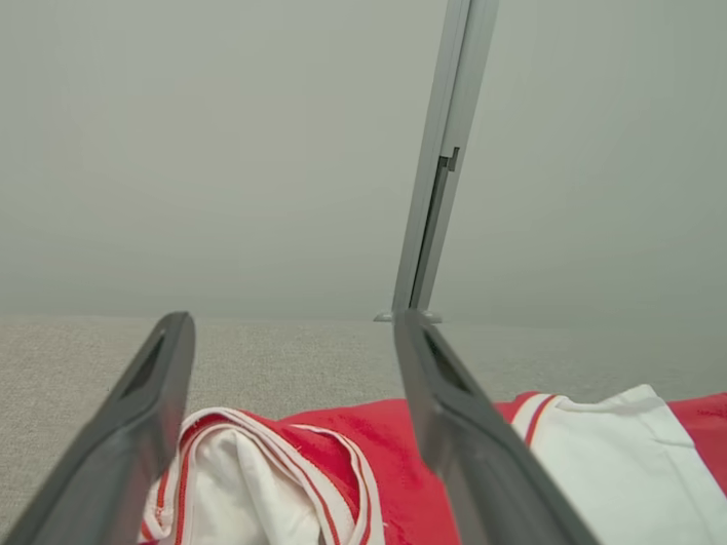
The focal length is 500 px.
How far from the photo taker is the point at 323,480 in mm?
220

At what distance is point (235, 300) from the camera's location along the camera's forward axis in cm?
74.5

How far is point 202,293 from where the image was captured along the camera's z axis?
727 millimetres

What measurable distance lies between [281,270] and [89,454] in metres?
0.69

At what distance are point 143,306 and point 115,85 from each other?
0.994 ft

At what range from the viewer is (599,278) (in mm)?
882

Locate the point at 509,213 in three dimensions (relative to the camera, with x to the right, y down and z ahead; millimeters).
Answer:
(223, -88, 807)

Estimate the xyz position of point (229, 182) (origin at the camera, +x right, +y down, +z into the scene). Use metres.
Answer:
(-0.182, -0.122, 0.677)

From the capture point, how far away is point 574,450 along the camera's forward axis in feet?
0.92

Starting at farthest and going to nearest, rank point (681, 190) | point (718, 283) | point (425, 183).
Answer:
point (718, 283) → point (681, 190) → point (425, 183)

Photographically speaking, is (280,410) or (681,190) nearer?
(280,410)

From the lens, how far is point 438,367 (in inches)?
3.62

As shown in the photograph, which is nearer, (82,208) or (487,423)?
(487,423)

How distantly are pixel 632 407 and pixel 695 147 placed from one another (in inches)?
27.07

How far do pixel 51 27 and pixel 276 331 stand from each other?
45.8 cm

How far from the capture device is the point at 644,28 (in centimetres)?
73.8

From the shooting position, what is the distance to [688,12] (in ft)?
2.44

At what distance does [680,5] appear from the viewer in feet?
2.41

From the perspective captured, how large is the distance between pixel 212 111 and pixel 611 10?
0.55 meters

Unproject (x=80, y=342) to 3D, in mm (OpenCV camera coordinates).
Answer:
(-229, 57, 385)

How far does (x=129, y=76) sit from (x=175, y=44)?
0.223ft

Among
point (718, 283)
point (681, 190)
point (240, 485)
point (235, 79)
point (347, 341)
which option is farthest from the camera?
point (718, 283)

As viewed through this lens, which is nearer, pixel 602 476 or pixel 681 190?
pixel 602 476
